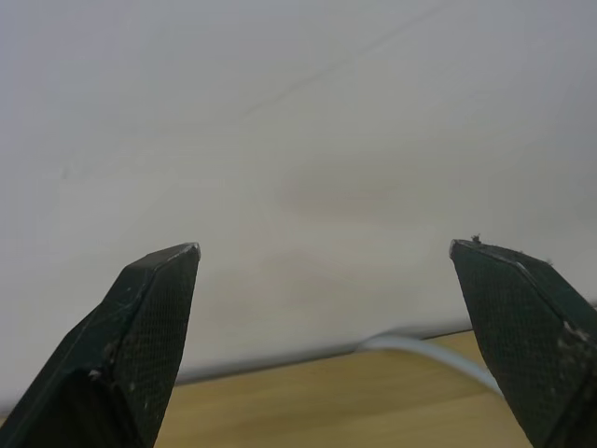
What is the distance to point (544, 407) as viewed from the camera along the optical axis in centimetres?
6.5

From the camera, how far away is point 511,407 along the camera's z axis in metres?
0.074

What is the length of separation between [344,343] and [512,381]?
0.476 ft

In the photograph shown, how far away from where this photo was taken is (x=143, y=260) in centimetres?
8.1

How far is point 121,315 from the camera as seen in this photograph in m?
0.064

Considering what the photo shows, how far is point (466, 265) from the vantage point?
95mm

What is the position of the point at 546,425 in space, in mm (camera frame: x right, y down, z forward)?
(45, 37, 64)

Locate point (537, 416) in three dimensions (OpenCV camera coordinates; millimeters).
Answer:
(45, 36, 66)

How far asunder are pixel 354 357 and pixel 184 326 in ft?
0.474

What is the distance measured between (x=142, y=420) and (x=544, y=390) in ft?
0.236

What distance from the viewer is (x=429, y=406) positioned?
7.32 inches

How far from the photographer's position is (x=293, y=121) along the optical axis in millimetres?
120

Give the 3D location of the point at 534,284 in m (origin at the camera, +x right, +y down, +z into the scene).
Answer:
(0.045, 0.012, 0.069)

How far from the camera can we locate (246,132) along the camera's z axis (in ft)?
0.396

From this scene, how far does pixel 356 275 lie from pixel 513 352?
92mm

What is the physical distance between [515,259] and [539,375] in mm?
23

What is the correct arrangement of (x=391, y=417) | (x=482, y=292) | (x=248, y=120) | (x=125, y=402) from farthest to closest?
(x=391, y=417) → (x=248, y=120) → (x=482, y=292) → (x=125, y=402)

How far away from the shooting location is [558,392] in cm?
6.2

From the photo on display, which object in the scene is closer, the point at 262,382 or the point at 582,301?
the point at 582,301

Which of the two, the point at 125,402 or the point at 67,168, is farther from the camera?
the point at 67,168

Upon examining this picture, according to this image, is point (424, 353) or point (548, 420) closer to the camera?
point (548, 420)

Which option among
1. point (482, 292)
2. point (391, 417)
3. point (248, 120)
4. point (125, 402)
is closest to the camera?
point (125, 402)
